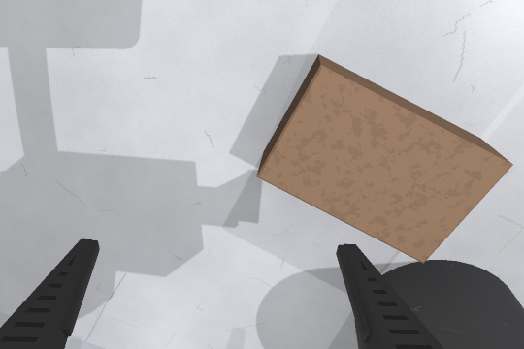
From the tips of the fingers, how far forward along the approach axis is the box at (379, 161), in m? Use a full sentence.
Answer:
The approach-axis offset between the TCP and the box at (379, 161) is 0.033 m.
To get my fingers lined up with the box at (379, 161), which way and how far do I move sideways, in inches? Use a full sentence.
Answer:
The lateral offset of the box at (379, 161) from the gripper fingertips is 2.2 in to the right.
